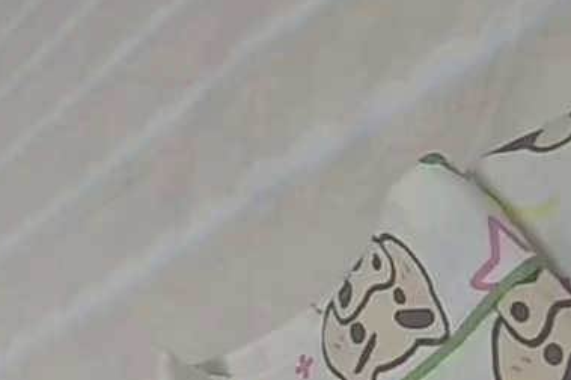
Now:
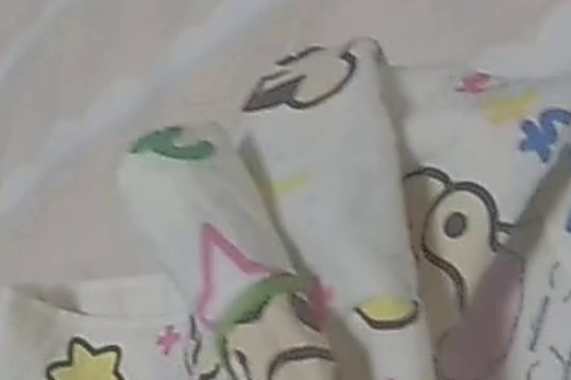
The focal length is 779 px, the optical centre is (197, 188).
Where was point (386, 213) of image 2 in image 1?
out of view
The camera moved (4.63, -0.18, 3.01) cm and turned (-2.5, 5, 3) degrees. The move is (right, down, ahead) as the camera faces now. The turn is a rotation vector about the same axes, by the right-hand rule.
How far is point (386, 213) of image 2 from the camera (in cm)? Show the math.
In image 1: out of view, so can't triangulate
Depth by eye ≈ 14.2 cm
